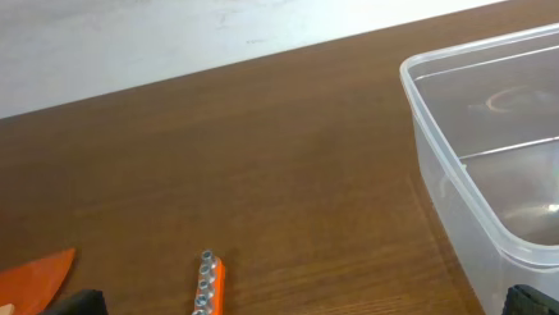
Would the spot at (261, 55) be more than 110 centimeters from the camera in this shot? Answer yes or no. No
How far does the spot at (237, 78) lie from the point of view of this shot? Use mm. 586 millimeters
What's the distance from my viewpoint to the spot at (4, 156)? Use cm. 56.9 centimeters
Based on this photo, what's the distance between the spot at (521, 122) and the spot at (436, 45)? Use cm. 23.4 centimeters
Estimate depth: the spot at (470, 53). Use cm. 28.4 centimeters
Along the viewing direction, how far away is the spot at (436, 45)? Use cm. 52.0 centimeters
